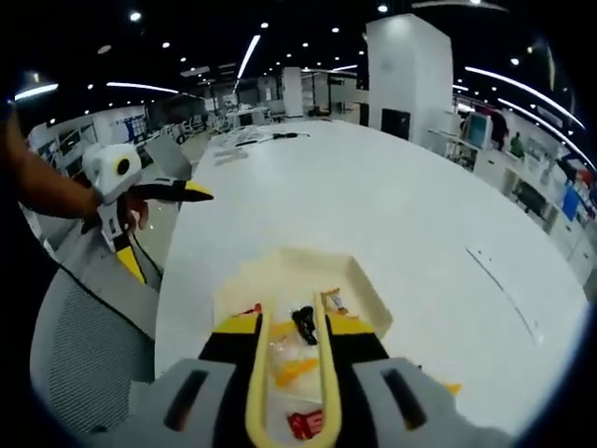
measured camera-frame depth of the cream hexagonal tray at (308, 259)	11 inches.
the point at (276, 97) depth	202 inches.
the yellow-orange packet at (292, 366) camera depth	6 inches.
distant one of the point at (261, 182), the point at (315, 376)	The point at (261, 182).
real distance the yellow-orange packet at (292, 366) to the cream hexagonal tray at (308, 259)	6 inches.
